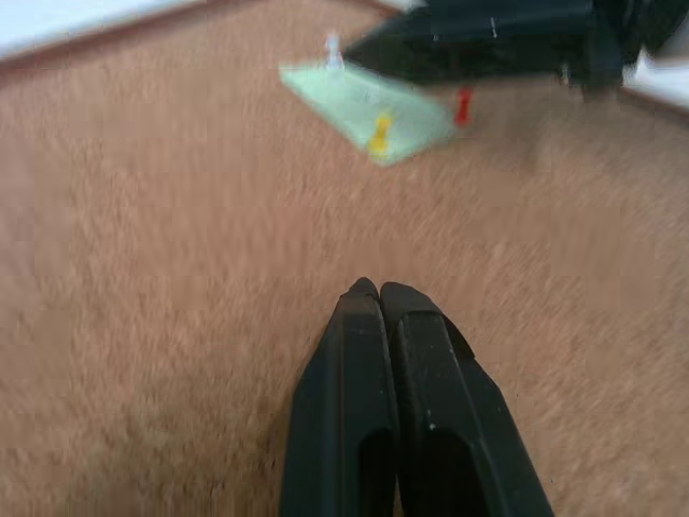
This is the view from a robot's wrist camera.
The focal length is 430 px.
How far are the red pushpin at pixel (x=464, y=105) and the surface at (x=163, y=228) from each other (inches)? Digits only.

5.4

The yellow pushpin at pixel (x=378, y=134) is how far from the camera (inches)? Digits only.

6.5

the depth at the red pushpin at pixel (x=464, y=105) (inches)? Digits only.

7.3

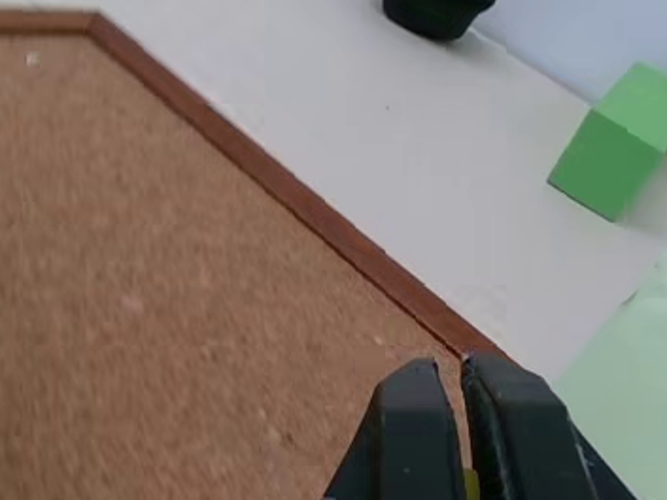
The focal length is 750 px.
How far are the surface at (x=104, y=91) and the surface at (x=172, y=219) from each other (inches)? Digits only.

3.0

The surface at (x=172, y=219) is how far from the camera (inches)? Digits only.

9.4

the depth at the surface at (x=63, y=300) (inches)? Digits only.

7.6

